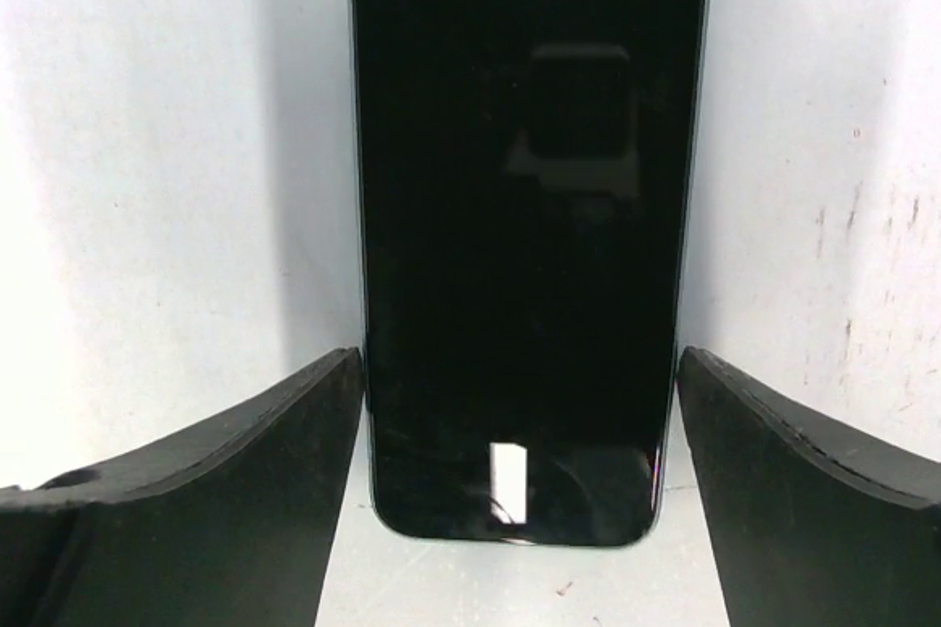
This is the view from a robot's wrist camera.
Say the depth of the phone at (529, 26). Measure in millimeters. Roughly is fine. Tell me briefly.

That's 126 mm.

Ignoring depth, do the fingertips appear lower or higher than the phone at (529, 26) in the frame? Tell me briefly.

In the frame, the fingertips appear lower than the phone at (529, 26).

